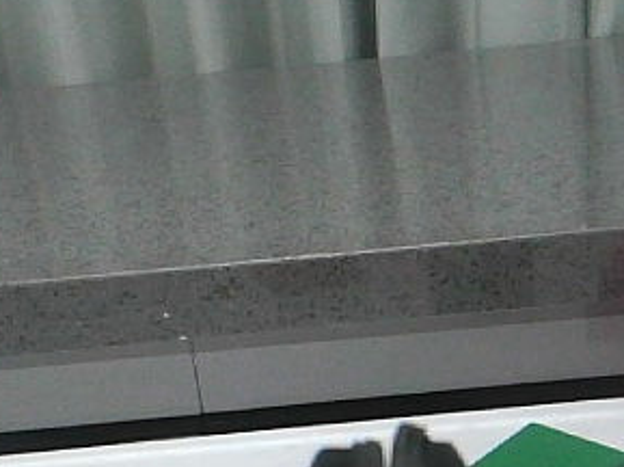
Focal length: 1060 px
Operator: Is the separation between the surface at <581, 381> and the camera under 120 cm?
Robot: yes
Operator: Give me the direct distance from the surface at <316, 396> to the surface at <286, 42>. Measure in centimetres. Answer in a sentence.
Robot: The estimated distance from the surface at <286, 42> to the surface at <316, 396> is 62.0 cm.
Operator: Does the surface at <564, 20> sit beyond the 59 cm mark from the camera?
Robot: yes
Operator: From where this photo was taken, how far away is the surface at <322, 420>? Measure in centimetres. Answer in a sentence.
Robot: The surface at <322, 420> appears at a camera distance of 56.8 cm.
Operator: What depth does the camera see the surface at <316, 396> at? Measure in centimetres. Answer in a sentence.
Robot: The surface at <316, 396> sits 56.7 cm from the camera.
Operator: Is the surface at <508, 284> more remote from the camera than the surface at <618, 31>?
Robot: no
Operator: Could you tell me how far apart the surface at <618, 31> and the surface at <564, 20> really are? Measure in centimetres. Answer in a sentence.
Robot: The direct distance between the surface at <618, 31> and the surface at <564, 20> works out to 6.0 cm.
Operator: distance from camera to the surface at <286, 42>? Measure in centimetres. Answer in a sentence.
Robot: From where the picture was taken, the surface at <286, 42> is about 111.6 cm away.
